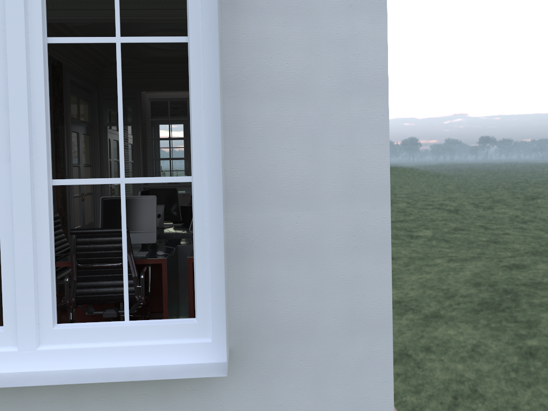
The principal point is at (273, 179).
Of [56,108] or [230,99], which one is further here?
[56,108]

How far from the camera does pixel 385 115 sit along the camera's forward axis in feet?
6.60

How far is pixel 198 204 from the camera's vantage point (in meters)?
1.85

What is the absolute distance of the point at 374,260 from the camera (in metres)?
2.02

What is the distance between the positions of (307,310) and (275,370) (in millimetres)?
288

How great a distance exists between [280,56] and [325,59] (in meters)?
0.19

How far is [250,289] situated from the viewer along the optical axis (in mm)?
1993

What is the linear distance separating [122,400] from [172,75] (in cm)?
596

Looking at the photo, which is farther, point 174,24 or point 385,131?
point 174,24

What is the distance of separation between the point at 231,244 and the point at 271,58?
794 millimetres

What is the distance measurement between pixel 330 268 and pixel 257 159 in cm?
56

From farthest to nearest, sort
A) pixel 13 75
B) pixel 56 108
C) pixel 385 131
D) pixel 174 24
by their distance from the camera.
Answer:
pixel 56 108 > pixel 174 24 > pixel 385 131 > pixel 13 75

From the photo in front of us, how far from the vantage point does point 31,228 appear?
5.90 ft

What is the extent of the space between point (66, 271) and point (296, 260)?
3.55 meters

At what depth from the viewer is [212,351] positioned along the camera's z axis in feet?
6.08

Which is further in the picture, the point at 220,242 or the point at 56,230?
the point at 56,230

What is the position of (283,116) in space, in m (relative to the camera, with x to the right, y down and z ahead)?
(0.04, -0.26, 1.98)

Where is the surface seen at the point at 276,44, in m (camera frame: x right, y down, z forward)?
(0.01, -0.56, 1.97)

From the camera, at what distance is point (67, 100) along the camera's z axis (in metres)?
5.99

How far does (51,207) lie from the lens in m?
1.83

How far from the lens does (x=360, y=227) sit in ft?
6.61

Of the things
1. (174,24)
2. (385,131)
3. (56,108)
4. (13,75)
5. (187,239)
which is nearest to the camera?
(13,75)

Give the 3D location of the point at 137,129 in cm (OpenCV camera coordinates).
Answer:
(-210, -77, 732)
